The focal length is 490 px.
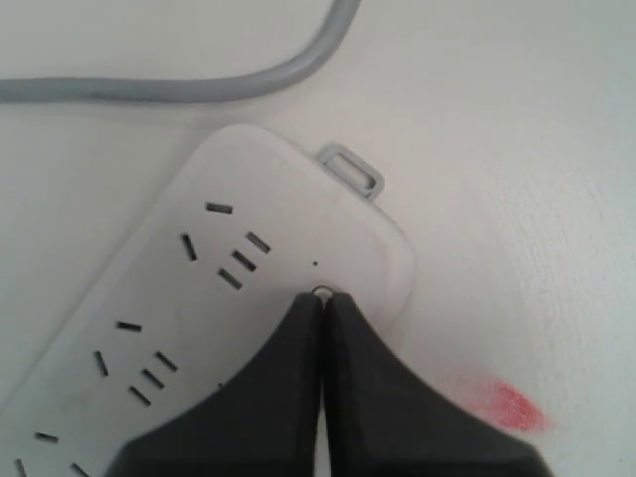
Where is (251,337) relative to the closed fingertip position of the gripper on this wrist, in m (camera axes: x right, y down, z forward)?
(-0.020, -0.001, 0.014)

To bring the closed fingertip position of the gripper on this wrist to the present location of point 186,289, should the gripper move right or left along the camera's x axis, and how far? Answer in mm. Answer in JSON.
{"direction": "left", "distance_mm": 38}

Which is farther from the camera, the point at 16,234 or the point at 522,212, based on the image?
the point at 16,234

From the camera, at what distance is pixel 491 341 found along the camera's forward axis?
150mm

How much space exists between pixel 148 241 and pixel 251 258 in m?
0.030

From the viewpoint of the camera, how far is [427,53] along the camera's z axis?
15.0 cm

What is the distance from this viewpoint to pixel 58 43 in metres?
0.166

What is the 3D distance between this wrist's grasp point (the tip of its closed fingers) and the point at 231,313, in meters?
0.030

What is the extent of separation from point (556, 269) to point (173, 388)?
116 mm

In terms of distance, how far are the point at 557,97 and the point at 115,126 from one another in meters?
0.140

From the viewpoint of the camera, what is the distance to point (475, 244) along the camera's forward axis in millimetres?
150

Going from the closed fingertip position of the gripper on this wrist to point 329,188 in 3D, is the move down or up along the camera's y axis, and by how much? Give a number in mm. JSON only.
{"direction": "up", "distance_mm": 42}

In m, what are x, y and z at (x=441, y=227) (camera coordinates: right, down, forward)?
(0.038, 0.003, 0.151)

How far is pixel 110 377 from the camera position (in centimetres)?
14.0

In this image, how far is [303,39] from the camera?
15.5cm

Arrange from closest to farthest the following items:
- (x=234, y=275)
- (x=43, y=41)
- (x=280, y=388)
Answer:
(x=280, y=388)
(x=234, y=275)
(x=43, y=41)

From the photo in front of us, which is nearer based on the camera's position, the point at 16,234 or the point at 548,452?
the point at 548,452

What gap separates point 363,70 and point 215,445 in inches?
4.89

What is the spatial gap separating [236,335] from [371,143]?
0.071 meters

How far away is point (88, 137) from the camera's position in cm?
16.6

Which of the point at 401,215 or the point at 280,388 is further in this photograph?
the point at 401,215

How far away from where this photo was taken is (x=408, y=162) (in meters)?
0.152

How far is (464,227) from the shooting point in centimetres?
15.0

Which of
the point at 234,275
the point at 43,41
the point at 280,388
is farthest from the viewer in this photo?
the point at 43,41

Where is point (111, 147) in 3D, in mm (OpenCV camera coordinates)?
(-69, -24, 165)

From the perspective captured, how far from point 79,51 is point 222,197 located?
0.262 feet

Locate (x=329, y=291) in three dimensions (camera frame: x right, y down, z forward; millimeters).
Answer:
(3, 20, 130)
